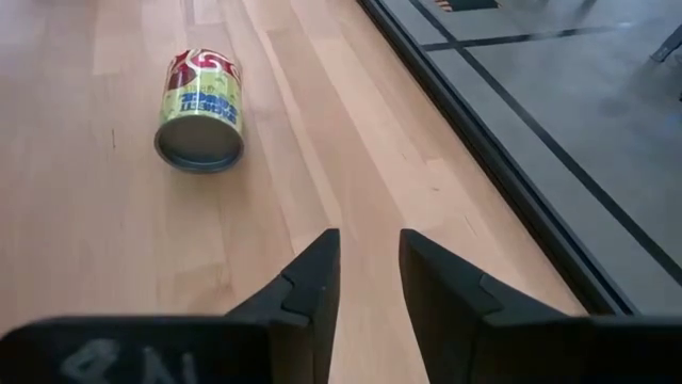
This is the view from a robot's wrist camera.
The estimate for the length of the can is 101 millimeters.
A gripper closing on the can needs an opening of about 57 millimeters.
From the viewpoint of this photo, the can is 264 millimeters away.
